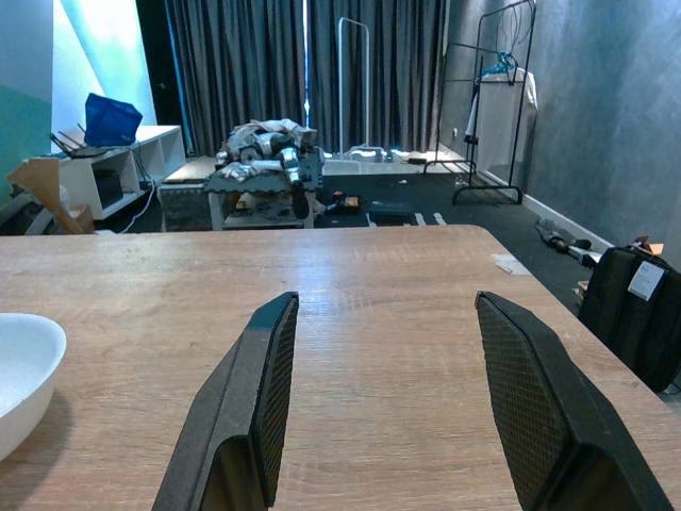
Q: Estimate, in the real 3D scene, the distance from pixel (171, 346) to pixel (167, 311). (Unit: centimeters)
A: Approximately 6.4 cm.
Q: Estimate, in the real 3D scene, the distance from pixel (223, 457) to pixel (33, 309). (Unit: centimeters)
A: Approximately 44.8 cm.
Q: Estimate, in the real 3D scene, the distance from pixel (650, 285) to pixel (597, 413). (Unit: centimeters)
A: Approximately 135.4 cm.
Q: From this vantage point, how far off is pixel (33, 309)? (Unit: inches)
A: Pixel (33, 309) sits about 16.4 in away.
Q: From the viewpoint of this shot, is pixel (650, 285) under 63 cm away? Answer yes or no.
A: No
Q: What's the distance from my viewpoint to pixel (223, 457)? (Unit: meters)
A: Roughly 0.066 m.
